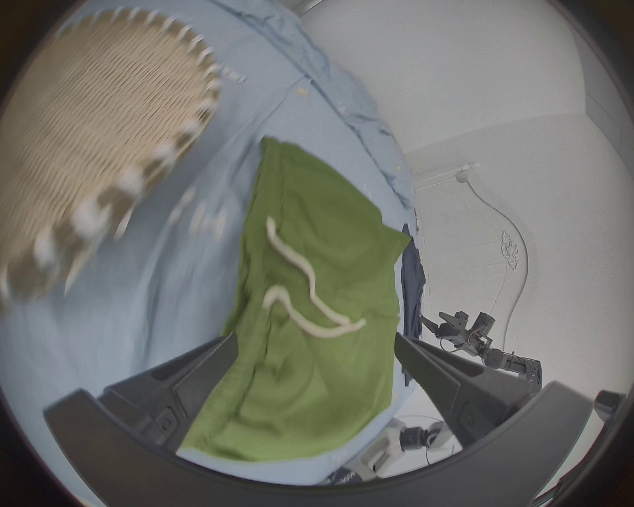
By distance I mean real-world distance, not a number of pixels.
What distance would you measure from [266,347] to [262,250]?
7.8cm

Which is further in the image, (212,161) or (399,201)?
(399,201)

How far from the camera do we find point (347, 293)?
250 millimetres

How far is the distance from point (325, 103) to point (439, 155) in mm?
1423

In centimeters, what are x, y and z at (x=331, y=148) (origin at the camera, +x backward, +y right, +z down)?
(-34.0, 3.2, -23.2)

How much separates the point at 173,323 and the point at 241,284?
6.6 cm

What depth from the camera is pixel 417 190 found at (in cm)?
117.3

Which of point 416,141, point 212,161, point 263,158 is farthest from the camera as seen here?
point 416,141

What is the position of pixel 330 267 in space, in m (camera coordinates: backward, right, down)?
(-0.230, 0.018, 0.018)

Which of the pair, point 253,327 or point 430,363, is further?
point 253,327

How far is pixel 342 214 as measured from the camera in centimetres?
27.2

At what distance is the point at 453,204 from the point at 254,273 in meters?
1.307

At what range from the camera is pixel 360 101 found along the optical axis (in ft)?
1.548

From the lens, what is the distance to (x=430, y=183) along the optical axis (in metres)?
1.111

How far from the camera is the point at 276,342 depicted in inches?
5.11

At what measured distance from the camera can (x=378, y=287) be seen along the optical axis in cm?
30.3

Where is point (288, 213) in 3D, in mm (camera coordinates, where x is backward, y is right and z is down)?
(-169, -29, -40)

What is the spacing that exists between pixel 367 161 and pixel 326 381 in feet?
1.965

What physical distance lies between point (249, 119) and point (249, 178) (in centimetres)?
9.6

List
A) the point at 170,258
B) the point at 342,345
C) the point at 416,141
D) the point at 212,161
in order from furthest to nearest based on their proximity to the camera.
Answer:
1. the point at 416,141
2. the point at 342,345
3. the point at 212,161
4. the point at 170,258

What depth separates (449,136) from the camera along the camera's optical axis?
1.179 metres

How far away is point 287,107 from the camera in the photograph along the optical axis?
0.831 ft
